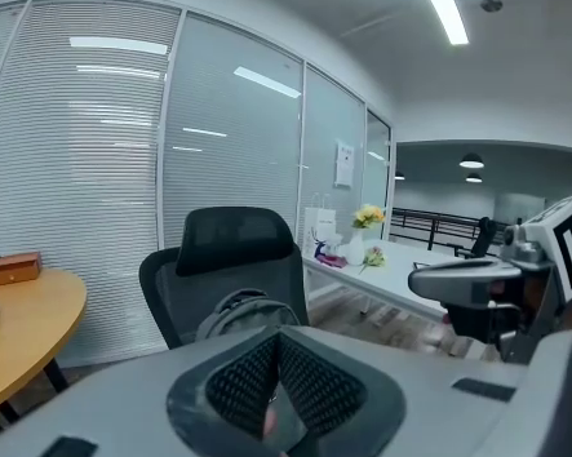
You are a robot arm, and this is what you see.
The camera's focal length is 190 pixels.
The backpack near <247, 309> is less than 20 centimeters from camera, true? no
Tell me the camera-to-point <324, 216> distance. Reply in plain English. Roughly 110.4 centimeters.
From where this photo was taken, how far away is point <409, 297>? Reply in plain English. Its depth is about 67.4 centimeters.
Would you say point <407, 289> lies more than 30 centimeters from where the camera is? yes
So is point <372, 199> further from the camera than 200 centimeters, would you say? yes
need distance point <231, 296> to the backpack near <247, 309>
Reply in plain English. Straight line: 5.1 centimeters.
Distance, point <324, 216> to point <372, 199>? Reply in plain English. 196.8 centimeters or so.
